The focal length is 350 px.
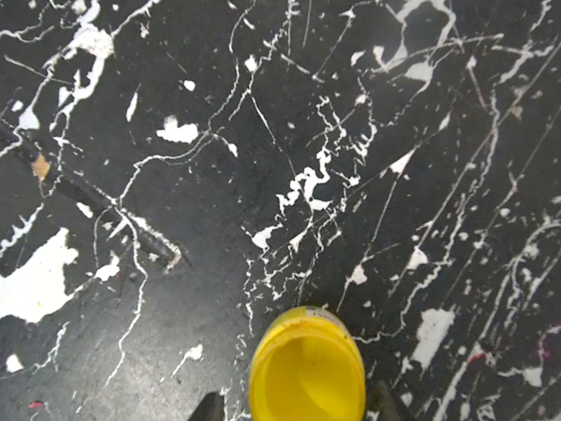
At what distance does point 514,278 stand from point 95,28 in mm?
173

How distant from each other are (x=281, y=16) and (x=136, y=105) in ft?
0.201

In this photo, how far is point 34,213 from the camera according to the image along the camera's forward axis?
133mm

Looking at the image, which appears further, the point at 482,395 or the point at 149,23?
the point at 149,23

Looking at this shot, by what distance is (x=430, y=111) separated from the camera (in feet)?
0.404

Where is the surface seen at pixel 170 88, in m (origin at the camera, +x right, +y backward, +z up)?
(-0.040, -0.132, 0.041)

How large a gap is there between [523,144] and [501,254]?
37mm

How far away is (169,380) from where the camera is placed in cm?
12.4

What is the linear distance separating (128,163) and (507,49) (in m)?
0.143

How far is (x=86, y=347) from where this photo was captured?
0.419 feet

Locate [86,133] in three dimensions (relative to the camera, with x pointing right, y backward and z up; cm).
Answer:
(-7.0, -13.4, 2.6)

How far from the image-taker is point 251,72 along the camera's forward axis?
0.425 feet

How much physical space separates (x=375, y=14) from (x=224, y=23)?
0.183 ft

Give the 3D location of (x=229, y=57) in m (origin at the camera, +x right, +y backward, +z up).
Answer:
(-0.018, -0.131, 0.052)

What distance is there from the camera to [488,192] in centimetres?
11.9

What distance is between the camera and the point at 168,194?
0.423 feet

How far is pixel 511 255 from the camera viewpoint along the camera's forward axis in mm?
117

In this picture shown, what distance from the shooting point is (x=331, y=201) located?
0.124 m

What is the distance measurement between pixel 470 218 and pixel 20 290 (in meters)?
0.161
